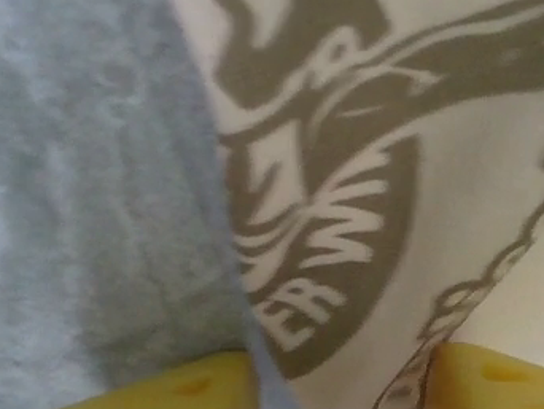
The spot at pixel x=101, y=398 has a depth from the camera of 8.0 centimetres.
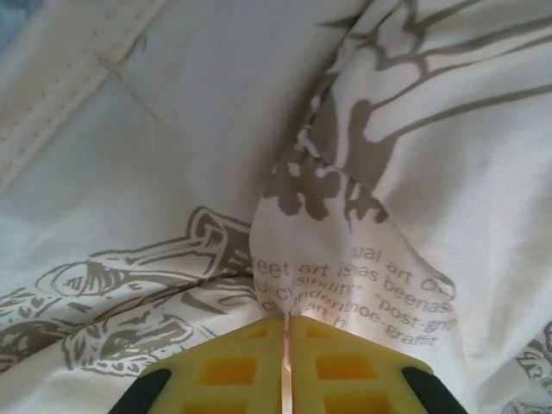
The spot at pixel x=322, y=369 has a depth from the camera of 6.9 centimetres.
